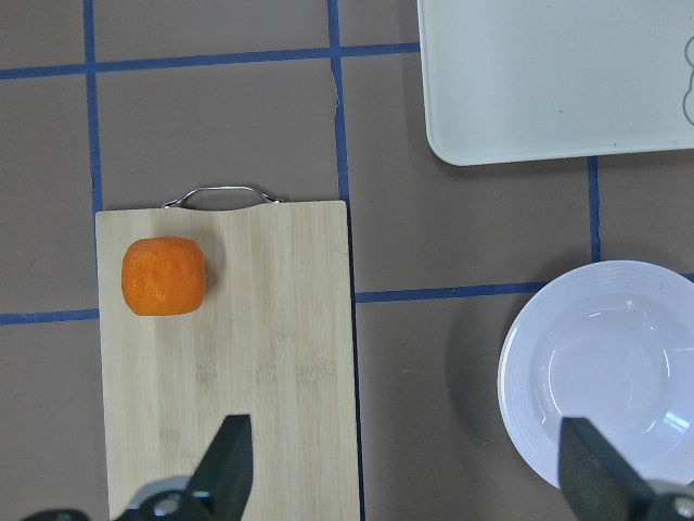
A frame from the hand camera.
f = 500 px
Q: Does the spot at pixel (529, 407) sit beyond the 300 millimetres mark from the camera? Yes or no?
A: yes
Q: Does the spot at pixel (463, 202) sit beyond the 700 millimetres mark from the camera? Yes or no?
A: no
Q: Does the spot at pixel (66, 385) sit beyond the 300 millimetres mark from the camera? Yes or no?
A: yes
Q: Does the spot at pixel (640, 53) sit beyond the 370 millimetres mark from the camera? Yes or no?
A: yes
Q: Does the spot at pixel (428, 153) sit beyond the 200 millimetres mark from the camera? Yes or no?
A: yes
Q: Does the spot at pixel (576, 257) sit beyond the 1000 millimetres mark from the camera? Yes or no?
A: no
